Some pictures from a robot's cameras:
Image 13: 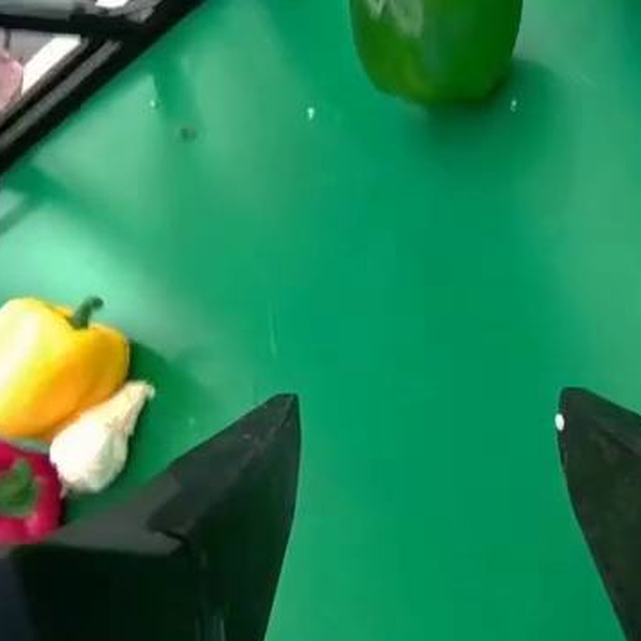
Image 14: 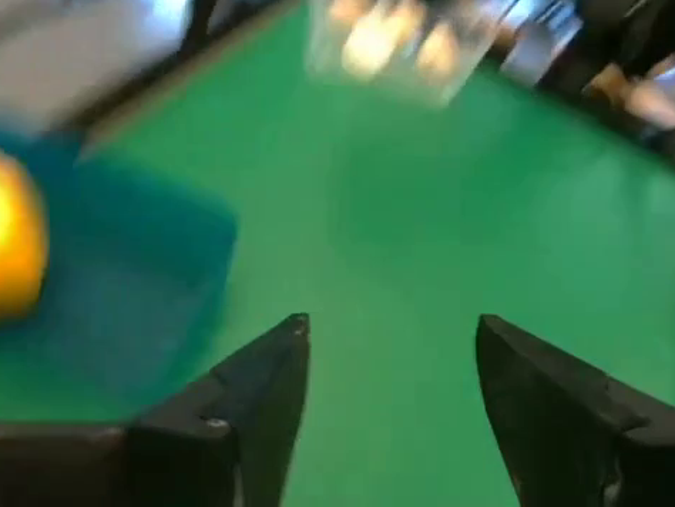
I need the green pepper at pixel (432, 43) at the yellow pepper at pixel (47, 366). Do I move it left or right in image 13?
left
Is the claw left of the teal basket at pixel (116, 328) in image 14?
no
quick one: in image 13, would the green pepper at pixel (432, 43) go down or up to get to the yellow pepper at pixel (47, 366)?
down
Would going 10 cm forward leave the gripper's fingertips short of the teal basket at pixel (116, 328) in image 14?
yes
